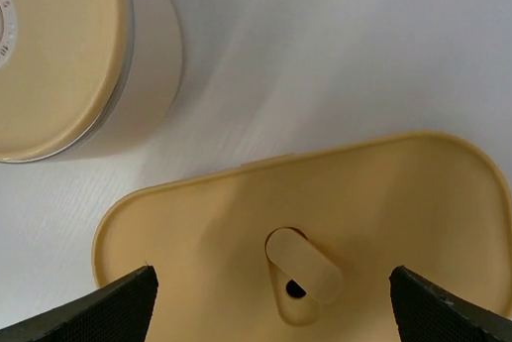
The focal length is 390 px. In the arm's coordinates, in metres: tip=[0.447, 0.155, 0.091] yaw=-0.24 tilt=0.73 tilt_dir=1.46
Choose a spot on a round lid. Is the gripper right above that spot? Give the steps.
Round lid: at (46, 42)
Where the gripper would land: (277, 259)
Gap right in the picture ≈ -0.090 m
Gap up in the picture ≈ 0.088 m
Picture right, in the arm's axes = (cos(yaw), sin(yaw)) = (cos(-0.24), sin(-0.24)) = (0.971, -0.238)
Picture up, in the arm's axes = (-sin(yaw), cos(yaw)) = (0.238, 0.971)
Move = gap right · picture right + gap up · picture up = -0.090 · (0.971, -0.238) + 0.088 · (0.238, 0.971) = (-0.066, 0.107) m
Goal = tip + move = (0.447, 0.155) + (-0.066, 0.107) = (0.381, 0.262) m
Length of the move = √((-0.066)² + 0.107²) = 0.126 m
Lined up (within 0.02 m)? 0.126 ≥ 0.02, so no
